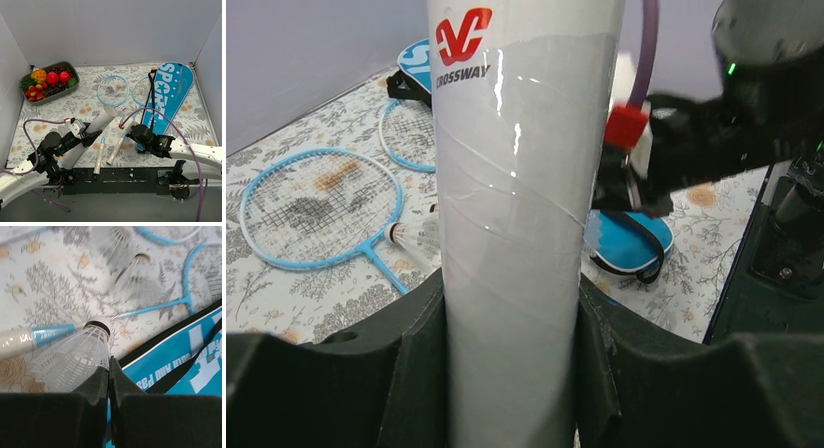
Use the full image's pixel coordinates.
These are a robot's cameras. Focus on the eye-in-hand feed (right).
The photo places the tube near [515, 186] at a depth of 8.7 centimeters.
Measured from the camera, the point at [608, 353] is 8.0 centimeters away.
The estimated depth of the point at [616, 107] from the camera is 19.0 centimeters.
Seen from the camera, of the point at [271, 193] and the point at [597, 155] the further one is the point at [271, 193].
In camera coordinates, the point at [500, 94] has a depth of 8.5 centimeters.
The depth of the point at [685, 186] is 26.0 centimeters.
